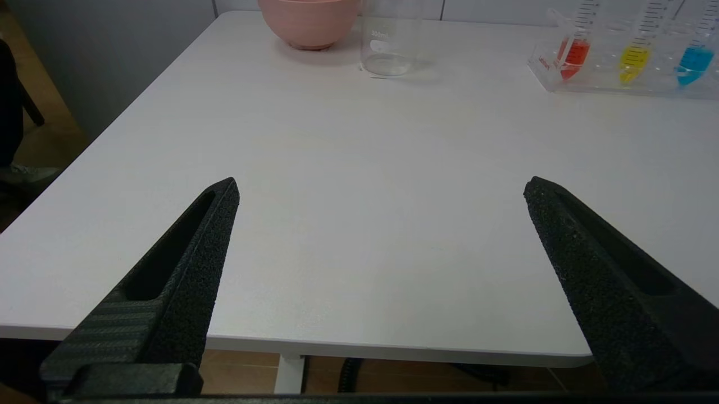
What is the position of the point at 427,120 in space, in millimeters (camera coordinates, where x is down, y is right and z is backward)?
(-85, 78, -392)

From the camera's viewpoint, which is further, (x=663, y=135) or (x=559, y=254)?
(x=663, y=135)

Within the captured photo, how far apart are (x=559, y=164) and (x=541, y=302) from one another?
0.162m

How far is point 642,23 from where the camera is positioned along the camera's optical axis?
0.425 m

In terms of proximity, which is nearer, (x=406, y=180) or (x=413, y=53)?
(x=406, y=180)

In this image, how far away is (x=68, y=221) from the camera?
0.911 ft

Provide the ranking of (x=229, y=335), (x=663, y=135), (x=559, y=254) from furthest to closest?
(x=663, y=135) > (x=229, y=335) > (x=559, y=254)

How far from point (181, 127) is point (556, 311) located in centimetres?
37.1

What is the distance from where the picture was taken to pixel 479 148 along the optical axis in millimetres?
357

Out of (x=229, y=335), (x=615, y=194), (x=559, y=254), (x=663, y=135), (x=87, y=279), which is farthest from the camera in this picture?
(x=663, y=135)

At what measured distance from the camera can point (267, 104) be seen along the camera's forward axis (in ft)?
1.337

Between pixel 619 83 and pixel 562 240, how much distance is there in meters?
0.478

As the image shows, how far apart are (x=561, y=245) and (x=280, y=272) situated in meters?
0.190

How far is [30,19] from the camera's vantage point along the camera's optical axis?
2.286ft

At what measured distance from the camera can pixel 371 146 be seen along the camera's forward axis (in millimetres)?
356

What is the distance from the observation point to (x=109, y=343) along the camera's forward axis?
0.210 ft

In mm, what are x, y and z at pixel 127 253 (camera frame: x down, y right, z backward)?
(39, -163, -257)

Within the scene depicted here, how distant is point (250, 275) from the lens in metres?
0.247

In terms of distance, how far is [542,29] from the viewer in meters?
0.602

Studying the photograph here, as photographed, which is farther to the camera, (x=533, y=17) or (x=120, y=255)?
(x=533, y=17)

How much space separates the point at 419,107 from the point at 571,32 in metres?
0.219

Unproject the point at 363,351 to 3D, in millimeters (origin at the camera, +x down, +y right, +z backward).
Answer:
(92, 5, -218)

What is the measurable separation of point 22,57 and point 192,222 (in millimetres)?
2986
